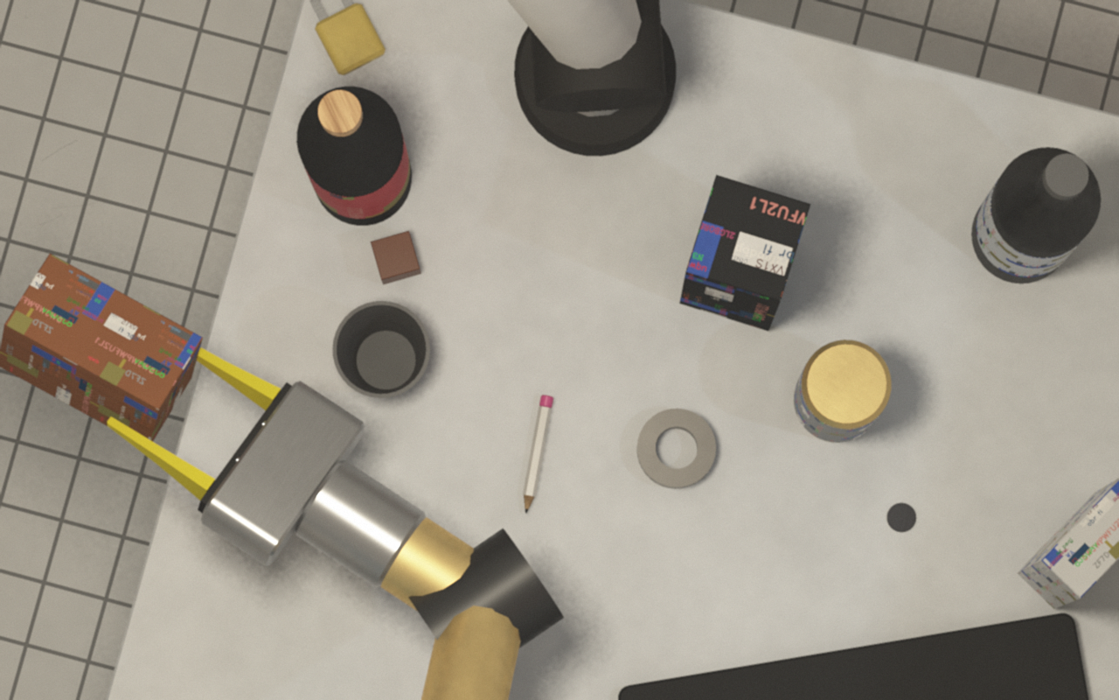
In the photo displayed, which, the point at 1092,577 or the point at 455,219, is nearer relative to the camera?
the point at 1092,577

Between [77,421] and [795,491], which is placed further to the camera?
[77,421]

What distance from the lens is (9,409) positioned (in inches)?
150.90

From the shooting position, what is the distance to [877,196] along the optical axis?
3.15 meters

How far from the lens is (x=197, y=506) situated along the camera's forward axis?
3130 millimetres

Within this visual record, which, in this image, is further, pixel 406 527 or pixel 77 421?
pixel 77 421

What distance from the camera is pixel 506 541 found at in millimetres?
2917

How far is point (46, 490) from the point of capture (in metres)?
3.83

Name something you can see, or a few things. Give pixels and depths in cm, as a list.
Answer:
- coin [901, 517]: 312.4 cm

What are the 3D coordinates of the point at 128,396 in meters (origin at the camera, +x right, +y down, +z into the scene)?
(-0.305, 0.033, 2.914)

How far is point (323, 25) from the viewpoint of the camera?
315.7 cm

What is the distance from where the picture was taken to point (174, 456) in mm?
2928

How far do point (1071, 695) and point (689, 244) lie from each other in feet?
1.47

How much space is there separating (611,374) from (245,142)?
822mm

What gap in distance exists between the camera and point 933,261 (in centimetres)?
314.8

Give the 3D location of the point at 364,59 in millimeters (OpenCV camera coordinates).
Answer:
(-149, -222, 3155)

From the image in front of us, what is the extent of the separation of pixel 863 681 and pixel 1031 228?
388 mm

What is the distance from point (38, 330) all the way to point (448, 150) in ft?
1.32
